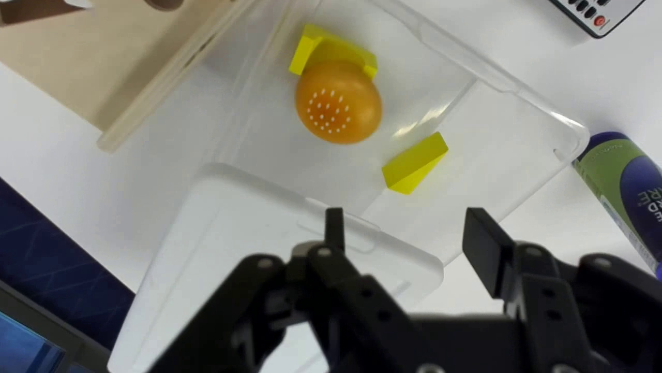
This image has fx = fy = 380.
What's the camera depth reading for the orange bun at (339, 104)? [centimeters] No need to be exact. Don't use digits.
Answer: twenty-nine centimetres
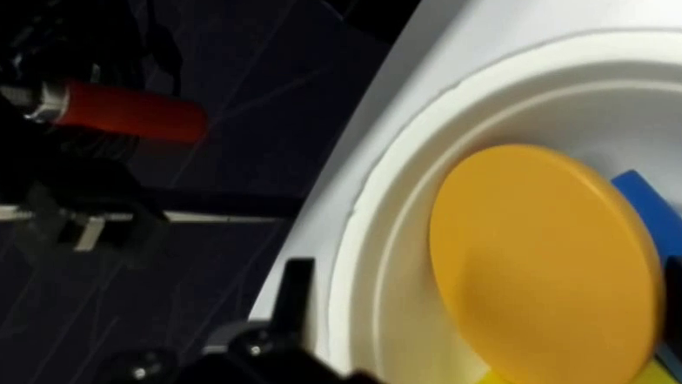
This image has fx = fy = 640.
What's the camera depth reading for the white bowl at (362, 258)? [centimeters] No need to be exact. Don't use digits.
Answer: nineteen centimetres
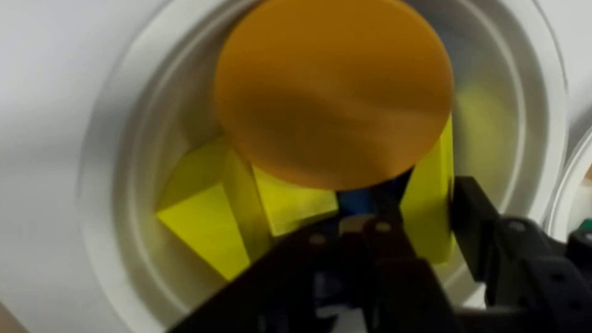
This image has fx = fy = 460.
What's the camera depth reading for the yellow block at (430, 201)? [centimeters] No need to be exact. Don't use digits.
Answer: sixteen centimetres
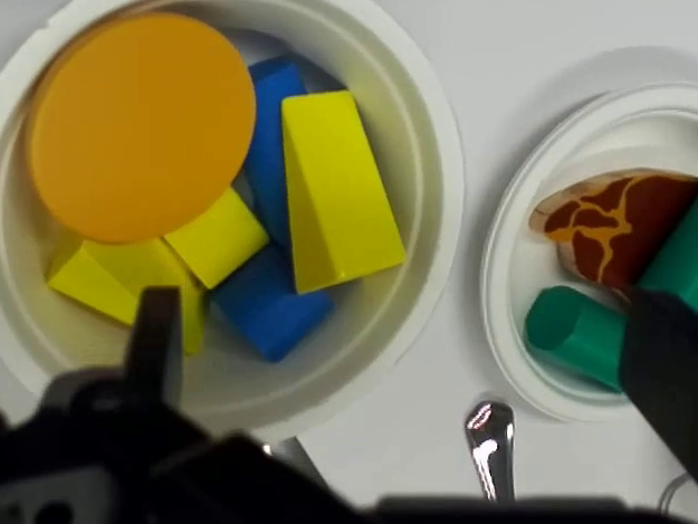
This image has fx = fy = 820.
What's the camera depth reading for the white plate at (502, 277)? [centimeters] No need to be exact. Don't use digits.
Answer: thirty-four centimetres
